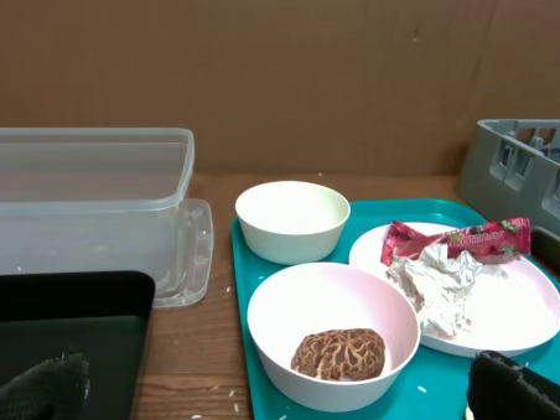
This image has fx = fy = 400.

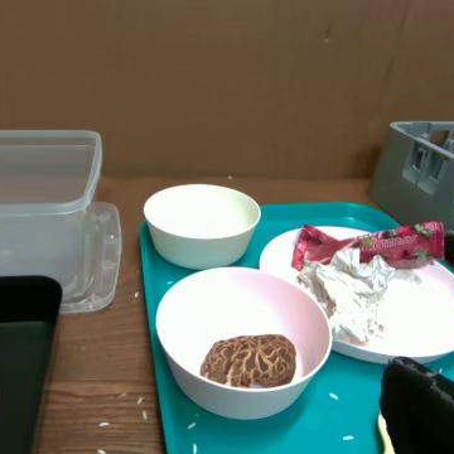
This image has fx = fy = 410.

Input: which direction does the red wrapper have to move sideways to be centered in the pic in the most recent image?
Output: left
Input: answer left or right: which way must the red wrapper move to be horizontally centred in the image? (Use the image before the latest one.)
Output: left
